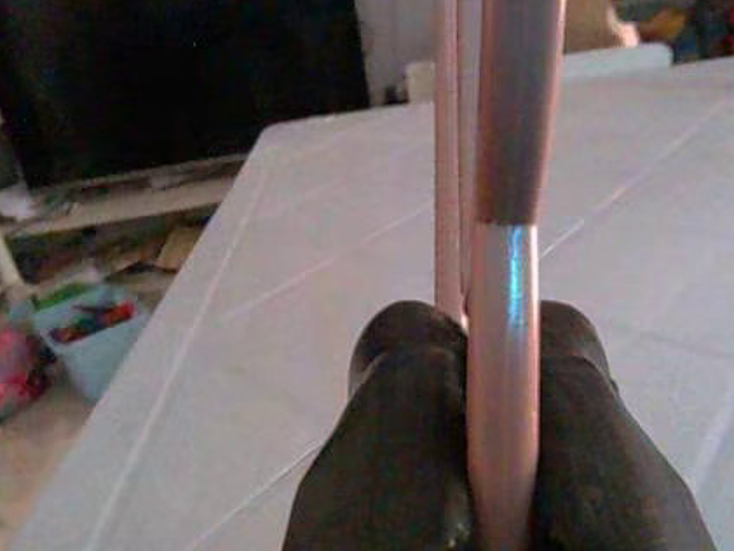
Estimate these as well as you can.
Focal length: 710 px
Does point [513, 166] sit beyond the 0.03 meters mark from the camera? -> Yes.
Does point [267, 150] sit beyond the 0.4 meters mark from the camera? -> Yes.
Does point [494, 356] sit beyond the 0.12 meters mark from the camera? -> No.
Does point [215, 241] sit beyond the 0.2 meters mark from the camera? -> Yes.
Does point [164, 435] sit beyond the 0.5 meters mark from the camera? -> No.
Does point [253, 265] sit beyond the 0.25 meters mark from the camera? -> Yes.
